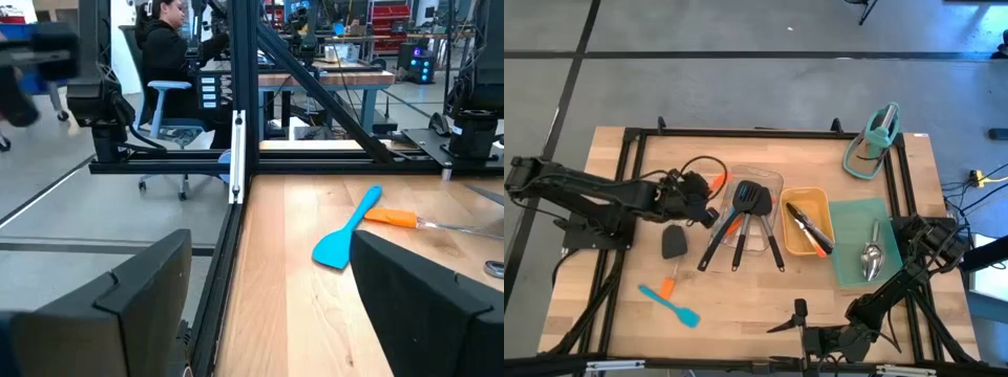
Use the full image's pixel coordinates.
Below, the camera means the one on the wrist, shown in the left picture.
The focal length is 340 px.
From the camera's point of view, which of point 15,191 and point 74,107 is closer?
point 74,107

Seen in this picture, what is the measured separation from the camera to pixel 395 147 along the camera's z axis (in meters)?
0.662

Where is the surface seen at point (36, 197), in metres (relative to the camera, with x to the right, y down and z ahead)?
(-1.569, 0.065, 2.420)

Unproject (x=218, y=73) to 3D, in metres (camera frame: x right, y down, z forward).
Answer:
(-0.176, -0.608, 1.794)

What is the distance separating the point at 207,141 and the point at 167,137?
0.884 feet

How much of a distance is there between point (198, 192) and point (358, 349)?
7.359 feet

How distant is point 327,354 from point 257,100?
14.95 inches

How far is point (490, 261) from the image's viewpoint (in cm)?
34.5

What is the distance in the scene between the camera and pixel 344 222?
42.7cm

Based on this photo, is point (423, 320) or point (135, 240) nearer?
point (423, 320)

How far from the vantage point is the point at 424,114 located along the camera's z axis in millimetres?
3909

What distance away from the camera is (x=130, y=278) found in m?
0.071

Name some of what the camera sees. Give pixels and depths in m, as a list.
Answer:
- orange-handled steel turner (394, 218): 0.419 m

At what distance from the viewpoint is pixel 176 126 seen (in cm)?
215.5

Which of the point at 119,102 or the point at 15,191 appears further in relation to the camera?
the point at 15,191

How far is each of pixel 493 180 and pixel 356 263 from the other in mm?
537

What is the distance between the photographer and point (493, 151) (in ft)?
1.817

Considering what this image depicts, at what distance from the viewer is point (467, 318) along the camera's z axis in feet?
0.198
